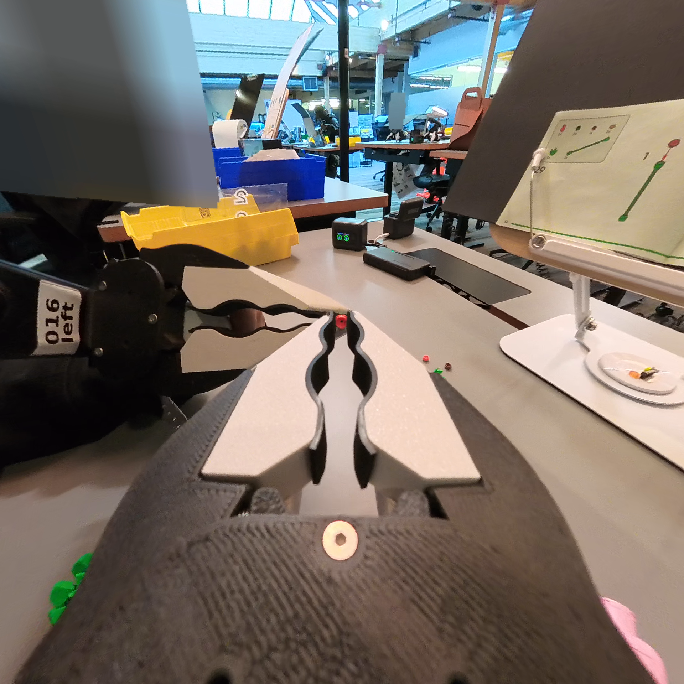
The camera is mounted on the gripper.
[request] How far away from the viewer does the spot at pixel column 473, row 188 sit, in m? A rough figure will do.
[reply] about 0.33 m
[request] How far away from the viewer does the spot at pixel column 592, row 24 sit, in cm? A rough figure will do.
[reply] about 25 cm
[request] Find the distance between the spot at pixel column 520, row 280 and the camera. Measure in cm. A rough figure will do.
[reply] about 51 cm
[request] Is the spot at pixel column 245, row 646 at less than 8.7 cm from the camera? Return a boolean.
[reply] true
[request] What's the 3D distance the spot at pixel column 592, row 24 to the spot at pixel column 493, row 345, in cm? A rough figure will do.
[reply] about 30 cm
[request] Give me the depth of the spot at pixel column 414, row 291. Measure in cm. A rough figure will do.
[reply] about 49 cm
